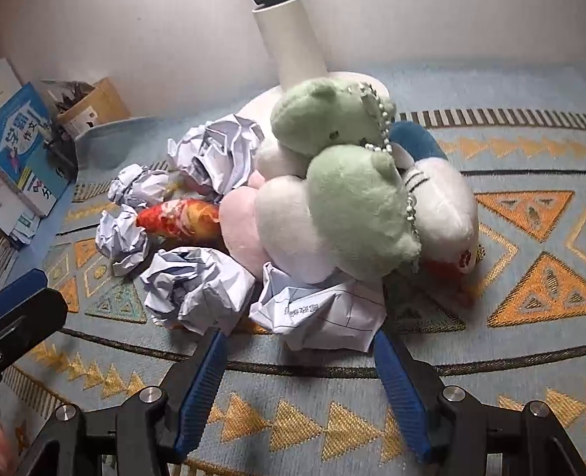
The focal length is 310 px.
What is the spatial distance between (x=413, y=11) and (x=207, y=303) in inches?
13.05

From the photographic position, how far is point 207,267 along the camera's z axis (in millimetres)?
149

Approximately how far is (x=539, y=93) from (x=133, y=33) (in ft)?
1.56

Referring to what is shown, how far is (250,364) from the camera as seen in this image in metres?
0.15

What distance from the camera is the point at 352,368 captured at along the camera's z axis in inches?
5.30

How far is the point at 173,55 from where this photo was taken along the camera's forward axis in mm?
322

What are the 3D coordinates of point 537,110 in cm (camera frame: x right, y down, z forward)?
(22.4, -12.2, 19.9)

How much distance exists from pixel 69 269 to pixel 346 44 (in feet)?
1.29

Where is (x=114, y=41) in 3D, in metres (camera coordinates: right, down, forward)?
(-0.240, -0.270, 0.301)

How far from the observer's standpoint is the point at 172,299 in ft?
0.48

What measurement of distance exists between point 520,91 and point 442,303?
252 mm

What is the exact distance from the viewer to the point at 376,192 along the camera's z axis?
0.325ft

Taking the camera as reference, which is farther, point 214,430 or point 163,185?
point 163,185

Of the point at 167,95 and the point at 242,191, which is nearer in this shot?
the point at 242,191

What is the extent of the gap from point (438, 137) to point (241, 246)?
0.17 metres

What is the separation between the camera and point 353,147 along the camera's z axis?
10.6 centimetres

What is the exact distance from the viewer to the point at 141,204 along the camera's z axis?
246mm

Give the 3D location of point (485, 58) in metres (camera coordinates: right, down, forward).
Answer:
(0.214, -0.208, 0.253)

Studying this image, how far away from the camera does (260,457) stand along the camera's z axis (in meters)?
0.12

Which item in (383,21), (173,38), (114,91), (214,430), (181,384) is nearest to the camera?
(181,384)

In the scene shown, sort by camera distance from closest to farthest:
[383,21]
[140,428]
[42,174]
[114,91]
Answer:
[140,428] < [383,21] < [114,91] < [42,174]

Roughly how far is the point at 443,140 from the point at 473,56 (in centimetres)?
16.4
